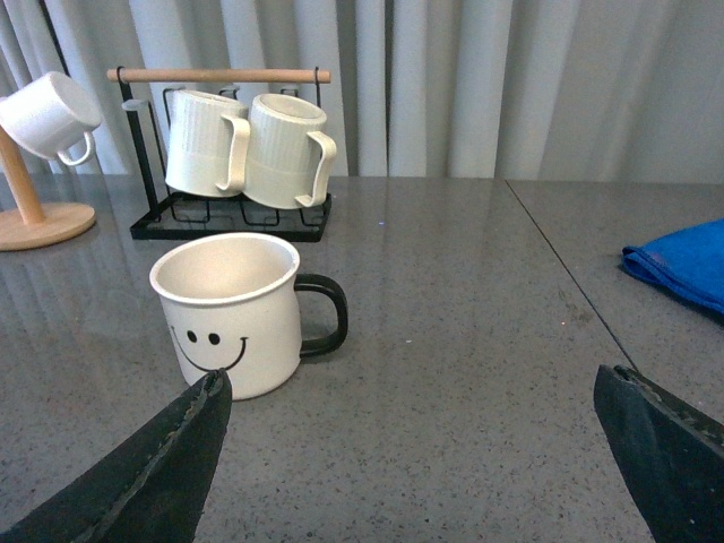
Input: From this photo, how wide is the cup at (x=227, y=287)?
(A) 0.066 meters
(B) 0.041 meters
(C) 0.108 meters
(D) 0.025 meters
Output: (C)
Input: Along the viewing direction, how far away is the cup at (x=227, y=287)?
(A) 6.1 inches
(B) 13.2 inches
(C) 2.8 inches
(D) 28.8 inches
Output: (B)
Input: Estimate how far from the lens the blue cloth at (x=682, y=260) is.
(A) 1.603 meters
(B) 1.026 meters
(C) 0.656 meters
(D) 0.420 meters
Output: (D)
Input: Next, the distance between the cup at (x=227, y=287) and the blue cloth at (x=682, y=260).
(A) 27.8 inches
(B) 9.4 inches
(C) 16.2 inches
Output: (C)
